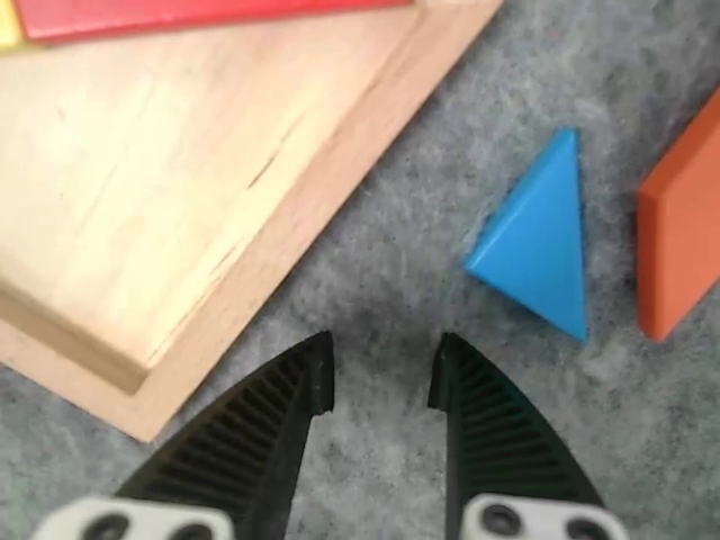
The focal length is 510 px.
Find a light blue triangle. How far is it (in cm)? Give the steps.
Pixel: (525, 253)
Endpoints: (478, 239), (580, 234)
Span in the image = √((580 − 478)² + (239 − 234)²) = 102 px
True span ≈ 2.1 cm
Distance = focal length × true span / span in the image = 510 × 2.1 / 102 = 10.5 cm
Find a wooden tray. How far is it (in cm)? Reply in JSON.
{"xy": [176, 165], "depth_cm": 10.4}
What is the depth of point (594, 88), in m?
0.104
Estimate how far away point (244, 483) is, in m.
0.079
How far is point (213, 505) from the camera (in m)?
0.074
